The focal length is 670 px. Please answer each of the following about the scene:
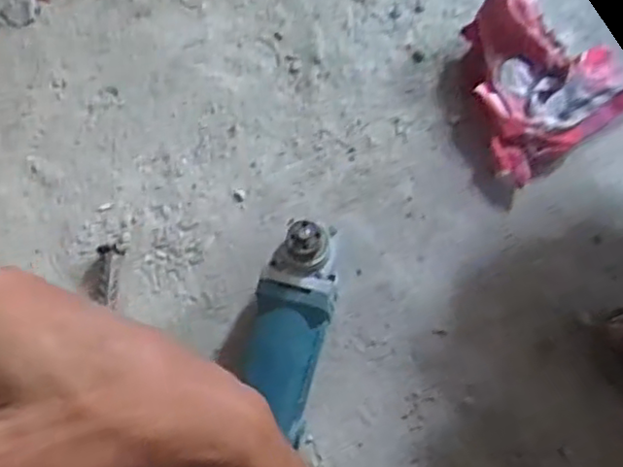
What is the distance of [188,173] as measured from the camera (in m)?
0.665

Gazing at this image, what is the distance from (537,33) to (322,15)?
23.0cm

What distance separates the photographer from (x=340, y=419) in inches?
22.89

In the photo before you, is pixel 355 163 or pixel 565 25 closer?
pixel 355 163

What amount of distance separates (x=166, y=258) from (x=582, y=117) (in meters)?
0.434

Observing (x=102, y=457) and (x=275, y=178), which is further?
(x=275, y=178)

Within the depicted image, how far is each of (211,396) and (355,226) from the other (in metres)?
0.436

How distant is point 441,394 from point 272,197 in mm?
243

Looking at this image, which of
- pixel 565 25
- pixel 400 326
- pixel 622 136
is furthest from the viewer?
pixel 565 25

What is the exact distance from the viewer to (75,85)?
0.701 meters

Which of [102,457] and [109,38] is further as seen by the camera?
[109,38]

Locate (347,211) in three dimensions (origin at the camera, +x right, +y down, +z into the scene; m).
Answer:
(0.035, -0.022, 0.647)

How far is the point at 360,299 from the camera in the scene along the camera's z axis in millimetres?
618

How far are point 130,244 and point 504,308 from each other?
1.175ft

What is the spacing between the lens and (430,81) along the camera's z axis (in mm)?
708

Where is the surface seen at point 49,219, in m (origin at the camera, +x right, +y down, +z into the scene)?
(-0.253, -0.013, 0.648)

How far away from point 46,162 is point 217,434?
54.1cm

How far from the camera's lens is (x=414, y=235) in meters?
0.642

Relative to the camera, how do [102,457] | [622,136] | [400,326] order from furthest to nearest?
[622,136], [400,326], [102,457]

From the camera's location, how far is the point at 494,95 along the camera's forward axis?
2.164 ft

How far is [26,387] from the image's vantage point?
0.188 metres

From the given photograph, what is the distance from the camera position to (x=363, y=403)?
58.9 centimetres

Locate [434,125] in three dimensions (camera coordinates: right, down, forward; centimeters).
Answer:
(12.7, -11.1, 68.6)
